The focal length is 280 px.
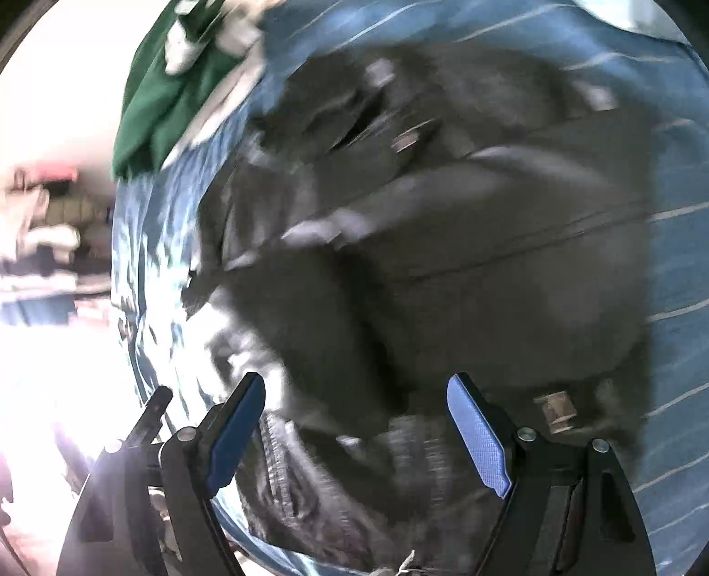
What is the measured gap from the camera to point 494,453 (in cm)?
6.3

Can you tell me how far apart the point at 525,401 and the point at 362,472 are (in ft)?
0.400

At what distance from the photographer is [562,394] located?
10.8 cm

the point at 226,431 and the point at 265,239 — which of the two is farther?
the point at 265,239

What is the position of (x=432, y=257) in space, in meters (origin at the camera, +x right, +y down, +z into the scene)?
(0.044, -0.017, 0.154)

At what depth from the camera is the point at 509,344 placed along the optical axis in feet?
0.410

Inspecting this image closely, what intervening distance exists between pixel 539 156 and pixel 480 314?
94 mm

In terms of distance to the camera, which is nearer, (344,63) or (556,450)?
(556,450)

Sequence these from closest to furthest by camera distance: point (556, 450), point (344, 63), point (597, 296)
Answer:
point (556, 450), point (597, 296), point (344, 63)

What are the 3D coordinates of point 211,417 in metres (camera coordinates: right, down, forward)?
(-0.046, 0.040, 0.075)

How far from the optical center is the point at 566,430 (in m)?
0.105

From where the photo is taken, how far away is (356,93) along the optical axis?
0.711 feet

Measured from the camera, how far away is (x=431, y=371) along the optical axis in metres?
0.150

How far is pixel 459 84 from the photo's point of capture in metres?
0.159

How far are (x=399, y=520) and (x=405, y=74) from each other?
0.342 m

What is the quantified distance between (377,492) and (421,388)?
0.086 m

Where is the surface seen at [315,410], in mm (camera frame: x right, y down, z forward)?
(-26, 79, 172)

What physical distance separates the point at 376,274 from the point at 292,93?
245mm

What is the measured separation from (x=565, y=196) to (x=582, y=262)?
34 millimetres

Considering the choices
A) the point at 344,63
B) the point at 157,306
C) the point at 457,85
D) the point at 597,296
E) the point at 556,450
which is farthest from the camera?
the point at 157,306

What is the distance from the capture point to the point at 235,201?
0.978 ft

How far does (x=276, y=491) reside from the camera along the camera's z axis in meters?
0.209

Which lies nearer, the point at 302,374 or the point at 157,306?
the point at 302,374
